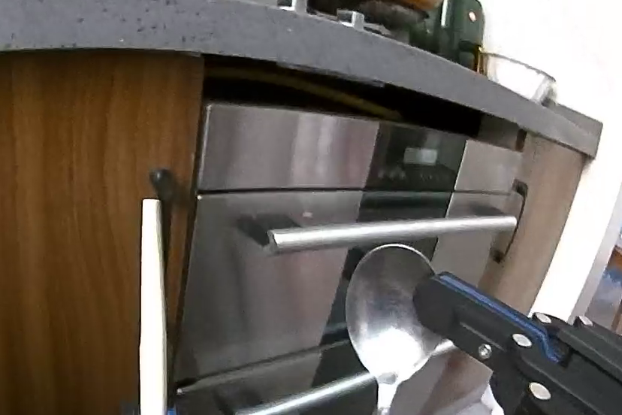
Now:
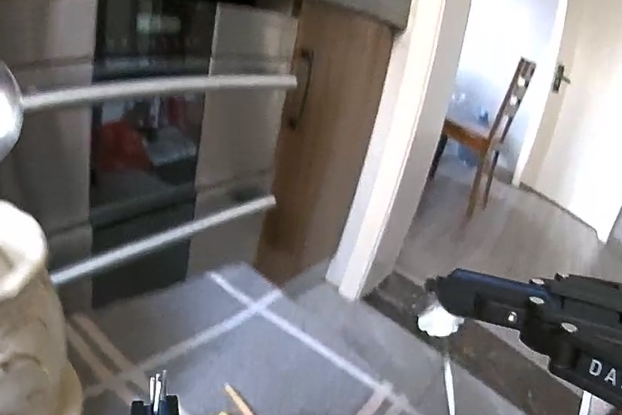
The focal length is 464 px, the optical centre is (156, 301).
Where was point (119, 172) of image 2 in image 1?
hidden
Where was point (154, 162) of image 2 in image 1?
hidden
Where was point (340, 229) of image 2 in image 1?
hidden
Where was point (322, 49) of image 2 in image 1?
[532, 182]
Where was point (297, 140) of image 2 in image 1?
[497, 272]
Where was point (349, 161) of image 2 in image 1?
[529, 289]
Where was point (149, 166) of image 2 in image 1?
hidden
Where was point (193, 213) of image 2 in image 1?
hidden
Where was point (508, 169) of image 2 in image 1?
out of view
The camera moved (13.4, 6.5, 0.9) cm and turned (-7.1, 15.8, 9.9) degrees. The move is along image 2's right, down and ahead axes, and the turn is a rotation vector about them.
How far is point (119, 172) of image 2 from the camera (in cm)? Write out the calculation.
Same point in image 1: hidden, so can't triangulate
Estimated depth ≈ 57.9 cm
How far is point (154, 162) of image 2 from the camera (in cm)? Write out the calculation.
Same point in image 1: hidden, so can't triangulate
Estimated depth ≈ 61.0 cm
